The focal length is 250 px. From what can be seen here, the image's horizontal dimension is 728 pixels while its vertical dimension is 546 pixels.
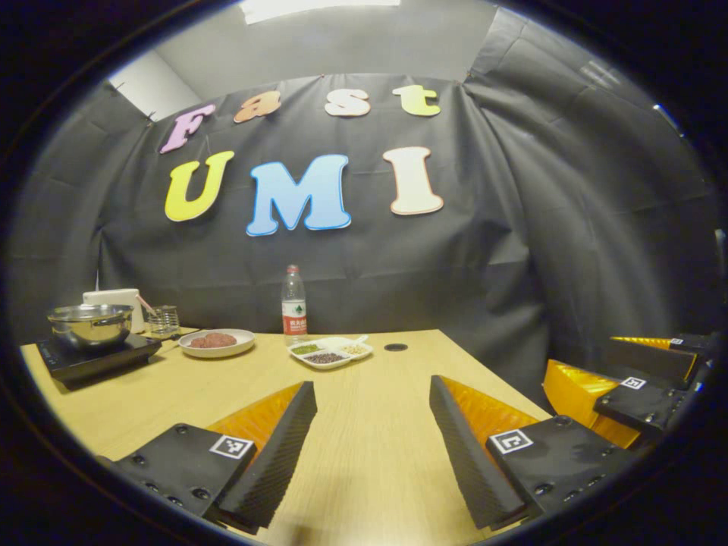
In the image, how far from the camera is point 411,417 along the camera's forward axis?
25.1 centimetres

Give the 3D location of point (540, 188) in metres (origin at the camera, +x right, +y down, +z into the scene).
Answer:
(0.532, -0.292, 0.548)

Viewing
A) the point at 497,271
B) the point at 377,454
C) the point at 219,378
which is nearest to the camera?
the point at 377,454

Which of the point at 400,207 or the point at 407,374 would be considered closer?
the point at 407,374

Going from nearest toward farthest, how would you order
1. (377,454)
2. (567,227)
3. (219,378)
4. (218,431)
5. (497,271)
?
(218,431)
(377,454)
(219,378)
(567,227)
(497,271)

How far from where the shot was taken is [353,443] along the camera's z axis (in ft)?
0.657

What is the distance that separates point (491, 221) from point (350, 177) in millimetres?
484

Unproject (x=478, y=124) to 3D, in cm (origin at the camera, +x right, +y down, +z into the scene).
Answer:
(45.3, -67.0, 71.4)

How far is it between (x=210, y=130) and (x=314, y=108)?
0.510 m

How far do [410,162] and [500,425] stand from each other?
0.840m

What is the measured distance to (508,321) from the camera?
2.165ft

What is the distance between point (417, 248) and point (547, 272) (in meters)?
0.421

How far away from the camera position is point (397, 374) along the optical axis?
398 millimetres

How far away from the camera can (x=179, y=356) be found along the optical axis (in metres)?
0.415

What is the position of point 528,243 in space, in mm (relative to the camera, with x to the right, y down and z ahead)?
(532, -112, 653)

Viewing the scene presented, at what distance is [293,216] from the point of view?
735mm

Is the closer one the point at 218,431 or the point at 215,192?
the point at 218,431

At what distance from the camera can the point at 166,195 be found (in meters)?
0.733

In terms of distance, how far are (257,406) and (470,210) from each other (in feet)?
2.607

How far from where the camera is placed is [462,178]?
733 mm

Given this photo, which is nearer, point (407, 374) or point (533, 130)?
point (407, 374)

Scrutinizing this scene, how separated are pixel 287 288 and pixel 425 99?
104.5cm

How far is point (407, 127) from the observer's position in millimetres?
762
